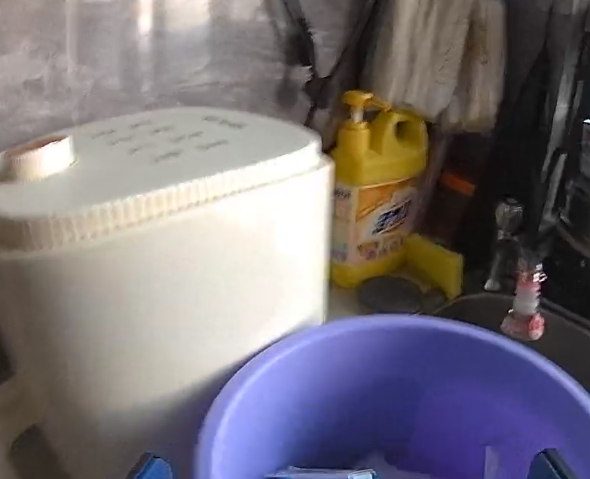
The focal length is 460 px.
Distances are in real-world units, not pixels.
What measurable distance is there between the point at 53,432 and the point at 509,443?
0.265 m

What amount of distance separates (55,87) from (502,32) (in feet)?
1.805

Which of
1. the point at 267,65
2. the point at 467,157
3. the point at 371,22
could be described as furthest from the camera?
the point at 467,157

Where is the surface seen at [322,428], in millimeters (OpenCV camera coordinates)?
(15, 112, 260)

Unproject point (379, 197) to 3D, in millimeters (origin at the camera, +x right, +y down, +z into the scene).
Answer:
(97, -50, 535)

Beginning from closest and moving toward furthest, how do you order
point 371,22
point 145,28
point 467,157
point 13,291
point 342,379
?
1. point 13,291
2. point 342,379
3. point 145,28
4. point 371,22
5. point 467,157

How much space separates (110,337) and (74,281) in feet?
0.098

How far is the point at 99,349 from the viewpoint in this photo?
18.2 cm

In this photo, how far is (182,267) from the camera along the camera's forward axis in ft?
0.621

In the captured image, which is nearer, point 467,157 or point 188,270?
point 188,270

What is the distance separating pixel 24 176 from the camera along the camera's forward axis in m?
0.202

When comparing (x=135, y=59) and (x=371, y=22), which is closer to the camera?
(x=135, y=59)

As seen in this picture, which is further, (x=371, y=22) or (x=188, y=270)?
(x=371, y=22)

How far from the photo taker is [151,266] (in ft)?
0.592

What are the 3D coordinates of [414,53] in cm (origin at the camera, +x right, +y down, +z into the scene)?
(13.0, -22.2, 49.8)

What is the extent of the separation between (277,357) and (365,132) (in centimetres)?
34.2

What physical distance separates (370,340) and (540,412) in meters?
0.105

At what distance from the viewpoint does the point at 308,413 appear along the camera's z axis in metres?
0.248

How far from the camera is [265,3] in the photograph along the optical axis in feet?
1.407

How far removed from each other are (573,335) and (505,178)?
0.817 ft

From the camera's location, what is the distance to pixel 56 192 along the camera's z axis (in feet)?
0.597

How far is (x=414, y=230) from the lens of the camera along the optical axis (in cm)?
63.3

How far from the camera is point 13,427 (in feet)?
0.769
